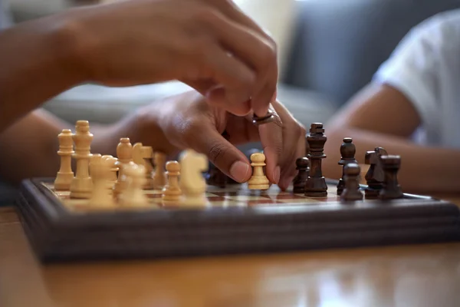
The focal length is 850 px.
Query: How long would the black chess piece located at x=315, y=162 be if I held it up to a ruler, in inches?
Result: Roughly 2.8 in.
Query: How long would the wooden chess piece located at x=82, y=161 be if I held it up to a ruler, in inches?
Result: Roughly 2.9 in.
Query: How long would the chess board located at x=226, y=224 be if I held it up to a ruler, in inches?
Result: Roughly 12.7 in.
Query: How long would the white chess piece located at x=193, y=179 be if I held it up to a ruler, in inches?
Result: Roughly 1.7 in.
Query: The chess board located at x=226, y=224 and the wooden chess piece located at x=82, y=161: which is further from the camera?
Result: The wooden chess piece.
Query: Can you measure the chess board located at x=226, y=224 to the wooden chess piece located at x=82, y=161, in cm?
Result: Roughly 22.8 cm.
